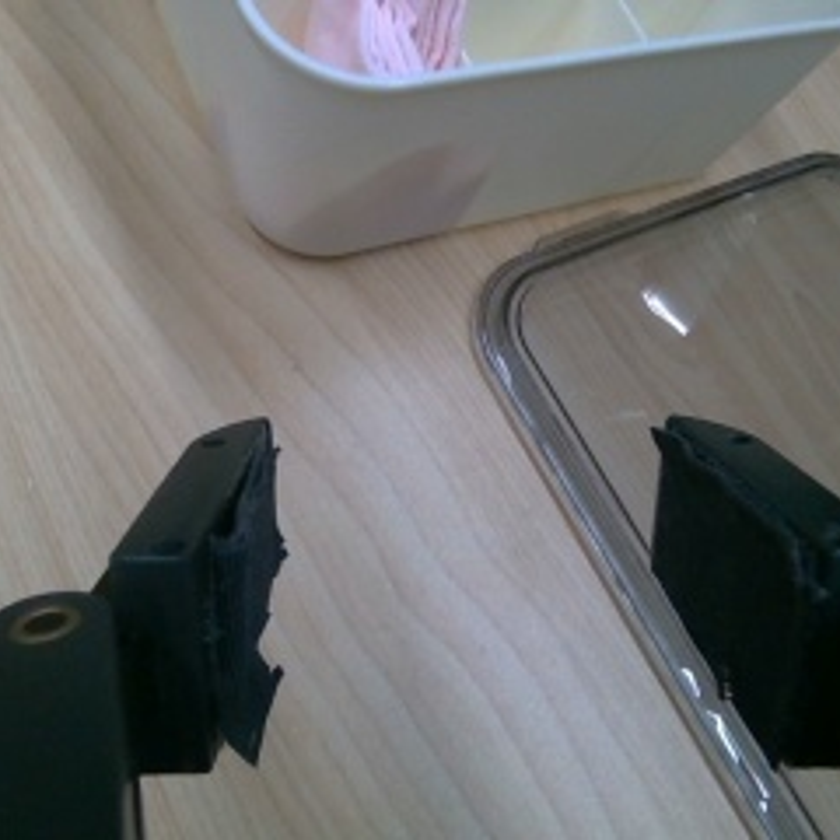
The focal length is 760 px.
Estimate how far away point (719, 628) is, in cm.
8.4
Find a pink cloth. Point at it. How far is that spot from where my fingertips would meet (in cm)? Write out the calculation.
Where the fingertips would meet: at (461, 464), depth ≈ 11.2 cm
Pink cloth: at (372, 36), depth ≈ 19.5 cm
Forward = object depth − fingertip depth = 19.5 − 11.2 = 8.3 cm
Right of the fingertips ≈ -1.6 cm
Down from the fingertips ≈ -10.5 cm
Distance = √(forward² + right² + down²) = √(8.3² + (-1.6)² + (-10.5)²) = 13.5 cm
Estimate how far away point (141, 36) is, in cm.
24.2
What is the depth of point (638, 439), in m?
0.235
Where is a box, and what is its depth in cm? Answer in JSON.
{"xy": [607, 92], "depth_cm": 19.5}
